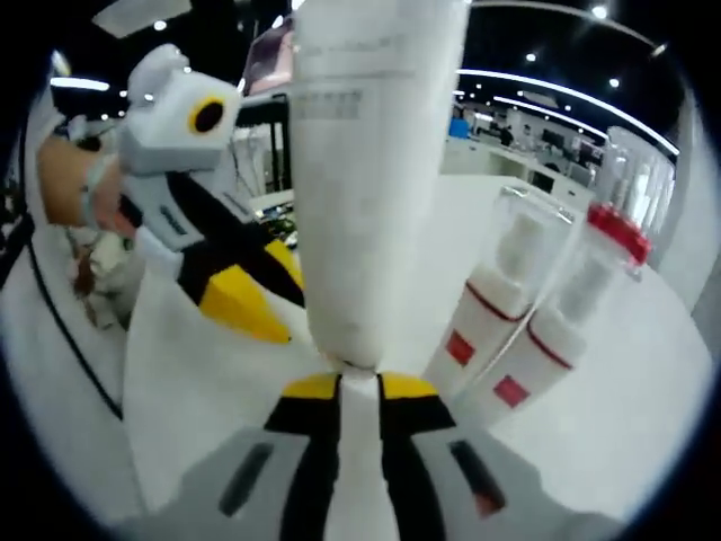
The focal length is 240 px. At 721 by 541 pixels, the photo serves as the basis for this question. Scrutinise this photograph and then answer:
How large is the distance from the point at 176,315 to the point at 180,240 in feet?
0.378

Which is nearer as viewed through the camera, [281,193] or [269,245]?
[269,245]

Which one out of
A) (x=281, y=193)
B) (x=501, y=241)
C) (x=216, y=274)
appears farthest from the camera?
(x=281, y=193)

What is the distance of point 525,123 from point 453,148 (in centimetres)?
314.8

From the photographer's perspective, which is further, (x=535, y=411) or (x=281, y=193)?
(x=281, y=193)

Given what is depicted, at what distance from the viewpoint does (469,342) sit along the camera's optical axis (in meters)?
0.091

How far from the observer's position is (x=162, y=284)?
0.186m

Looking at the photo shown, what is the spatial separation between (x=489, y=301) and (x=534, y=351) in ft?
0.088

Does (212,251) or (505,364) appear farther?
(212,251)

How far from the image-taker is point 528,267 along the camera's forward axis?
66 mm

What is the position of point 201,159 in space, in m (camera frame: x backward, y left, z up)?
(-0.119, 0.108, 0.074)

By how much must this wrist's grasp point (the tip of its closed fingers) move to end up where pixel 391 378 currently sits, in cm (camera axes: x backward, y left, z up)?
(2.8, -0.3, 0.5)

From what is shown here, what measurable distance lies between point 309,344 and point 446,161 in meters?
2.752

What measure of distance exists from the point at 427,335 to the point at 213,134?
0.205 meters

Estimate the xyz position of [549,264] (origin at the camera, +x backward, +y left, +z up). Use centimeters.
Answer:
(-6.3, -6.5, 0.2)

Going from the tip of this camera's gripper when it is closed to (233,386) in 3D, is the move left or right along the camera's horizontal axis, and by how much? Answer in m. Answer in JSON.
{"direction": "left", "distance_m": 0.093}

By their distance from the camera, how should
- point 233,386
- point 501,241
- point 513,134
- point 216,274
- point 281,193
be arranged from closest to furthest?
point 501,241 → point 216,274 → point 233,386 → point 281,193 → point 513,134

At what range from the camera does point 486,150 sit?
75.74 inches

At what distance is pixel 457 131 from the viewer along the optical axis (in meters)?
2.276

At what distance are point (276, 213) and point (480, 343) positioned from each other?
11.95 inches

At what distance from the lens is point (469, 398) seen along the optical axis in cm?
9.9

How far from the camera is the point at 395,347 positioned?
158 mm

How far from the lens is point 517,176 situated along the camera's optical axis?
2.324 metres

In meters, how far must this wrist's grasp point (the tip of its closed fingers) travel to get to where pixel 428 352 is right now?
0.045

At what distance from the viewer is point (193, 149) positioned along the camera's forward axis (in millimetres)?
104

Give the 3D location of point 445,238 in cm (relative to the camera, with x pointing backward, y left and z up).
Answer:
(-28.8, -10.8, 4.0)

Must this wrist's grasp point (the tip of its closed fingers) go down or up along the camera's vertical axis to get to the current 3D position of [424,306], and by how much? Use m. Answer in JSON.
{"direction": "up", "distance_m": 0.024}
